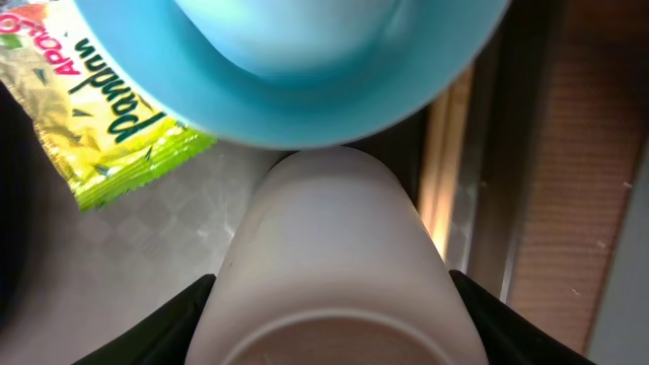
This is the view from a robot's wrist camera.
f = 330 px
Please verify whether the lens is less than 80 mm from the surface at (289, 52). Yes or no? no
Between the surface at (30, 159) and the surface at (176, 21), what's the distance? 90 mm
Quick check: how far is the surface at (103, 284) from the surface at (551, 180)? 203 mm
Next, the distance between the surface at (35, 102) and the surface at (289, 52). 91 mm
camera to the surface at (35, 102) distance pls 115 mm
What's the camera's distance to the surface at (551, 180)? 140 mm
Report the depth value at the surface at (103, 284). 148 mm
